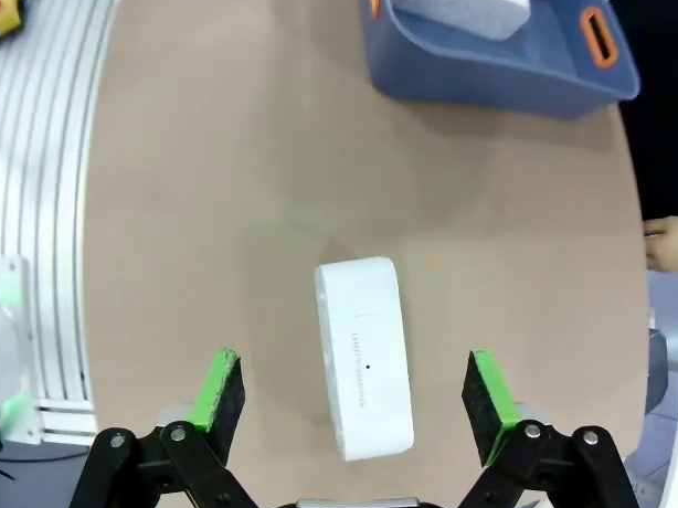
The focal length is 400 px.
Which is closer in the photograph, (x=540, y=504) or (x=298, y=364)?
(x=298, y=364)

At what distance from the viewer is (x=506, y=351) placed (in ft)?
1.10

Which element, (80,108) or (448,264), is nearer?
(448,264)

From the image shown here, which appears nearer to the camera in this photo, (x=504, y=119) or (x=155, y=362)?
(x=155, y=362)

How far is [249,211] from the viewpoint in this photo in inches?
12.20

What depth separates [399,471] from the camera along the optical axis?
306mm

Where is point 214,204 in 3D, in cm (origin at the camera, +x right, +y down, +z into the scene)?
(-9.8, -3.9, 30.5)

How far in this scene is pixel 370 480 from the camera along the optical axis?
0.987ft

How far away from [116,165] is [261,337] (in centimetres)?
18.8

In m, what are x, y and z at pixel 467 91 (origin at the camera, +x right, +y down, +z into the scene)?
(0.113, -0.143, 0.319)

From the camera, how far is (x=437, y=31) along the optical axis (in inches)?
14.30

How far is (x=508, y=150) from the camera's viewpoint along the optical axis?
0.36 m

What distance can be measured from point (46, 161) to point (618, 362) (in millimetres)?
737

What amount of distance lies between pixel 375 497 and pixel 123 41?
48.0 cm

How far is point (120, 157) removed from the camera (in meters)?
0.29

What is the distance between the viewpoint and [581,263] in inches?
14.38

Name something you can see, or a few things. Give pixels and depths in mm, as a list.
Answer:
- clock (364, 370): 239 mm

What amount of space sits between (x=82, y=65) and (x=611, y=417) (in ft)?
2.69
